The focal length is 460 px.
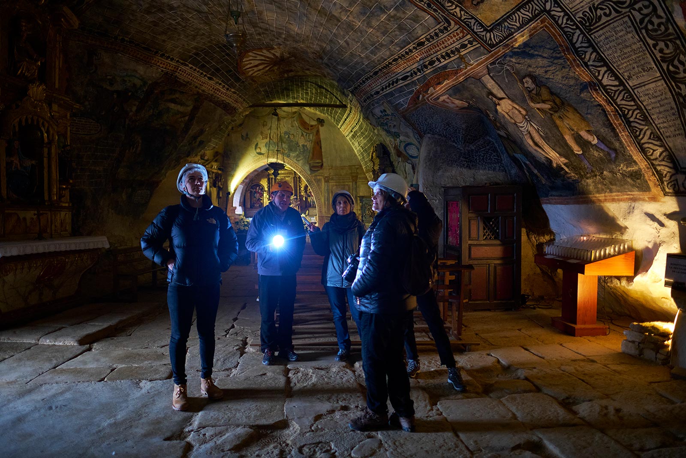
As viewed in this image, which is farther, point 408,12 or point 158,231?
point 408,12

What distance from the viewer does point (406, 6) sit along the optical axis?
18.6ft

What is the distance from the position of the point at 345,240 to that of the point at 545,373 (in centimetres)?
229

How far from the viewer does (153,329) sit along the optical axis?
20.2 ft

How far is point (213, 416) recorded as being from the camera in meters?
3.37

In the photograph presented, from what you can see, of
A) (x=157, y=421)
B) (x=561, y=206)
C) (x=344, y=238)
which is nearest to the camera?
(x=157, y=421)

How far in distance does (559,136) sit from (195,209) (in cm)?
455

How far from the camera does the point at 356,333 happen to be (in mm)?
5805

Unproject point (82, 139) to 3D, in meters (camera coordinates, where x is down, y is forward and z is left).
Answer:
(-1.62, 8.25, 4.70)

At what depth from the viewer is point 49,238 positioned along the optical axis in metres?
6.85

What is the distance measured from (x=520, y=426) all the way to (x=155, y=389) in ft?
9.62

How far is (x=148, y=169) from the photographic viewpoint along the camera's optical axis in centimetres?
1009

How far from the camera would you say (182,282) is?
3510mm

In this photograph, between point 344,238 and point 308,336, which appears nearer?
point 344,238

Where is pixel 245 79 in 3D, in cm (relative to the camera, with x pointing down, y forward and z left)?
(-347, 1056, 225)

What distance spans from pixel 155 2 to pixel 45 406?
19.3 feet

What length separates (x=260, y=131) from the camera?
16.5m

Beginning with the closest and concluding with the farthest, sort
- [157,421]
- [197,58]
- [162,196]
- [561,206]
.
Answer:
[157,421] < [561,206] < [197,58] < [162,196]

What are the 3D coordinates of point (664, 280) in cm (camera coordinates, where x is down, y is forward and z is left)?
(56, 504, -355)

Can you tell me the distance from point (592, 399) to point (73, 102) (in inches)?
318

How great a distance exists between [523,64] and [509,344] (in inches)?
127

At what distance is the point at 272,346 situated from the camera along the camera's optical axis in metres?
4.61

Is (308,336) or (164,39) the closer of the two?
(308,336)
